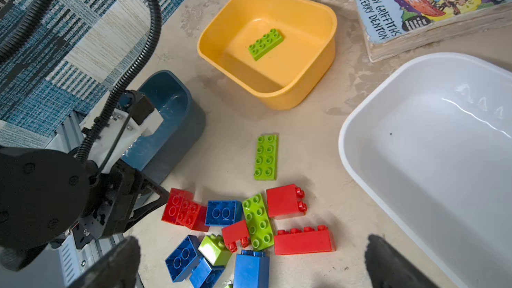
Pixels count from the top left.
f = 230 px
To close up the packing gap between the gripper and the red lego @ (x=308, y=241), which direction should the red lego @ (x=308, y=241) be pushed, as seen from the camera, right or left? left
Comparing closeness to the camera, which of these claims is accurate: the red lego @ (x=308, y=241) is nearer or the small lime-green lego @ (x=267, y=43) is nearer? the red lego is nearer
Would the lime green brick @ (x=260, y=230) take up more of the picture if it were relocated to the small lime-green lego @ (x=267, y=43)'s position? no
